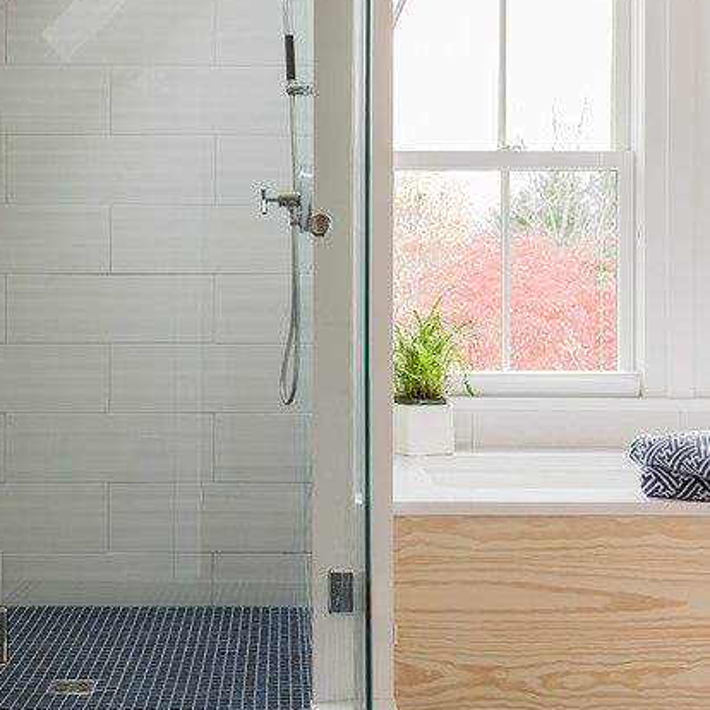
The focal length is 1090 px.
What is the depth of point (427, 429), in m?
2.900
